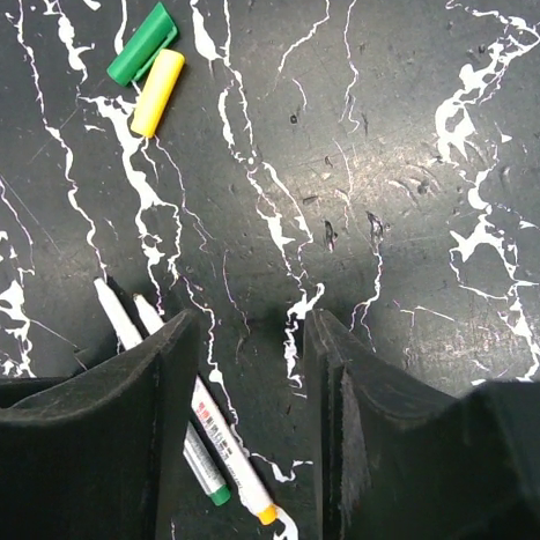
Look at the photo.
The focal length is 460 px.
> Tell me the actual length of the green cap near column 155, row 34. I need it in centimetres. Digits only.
4
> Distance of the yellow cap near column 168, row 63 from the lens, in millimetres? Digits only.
213
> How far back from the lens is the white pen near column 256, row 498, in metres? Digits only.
0.23
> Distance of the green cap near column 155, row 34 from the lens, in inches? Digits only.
8
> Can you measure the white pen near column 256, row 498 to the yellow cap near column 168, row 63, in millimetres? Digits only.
218
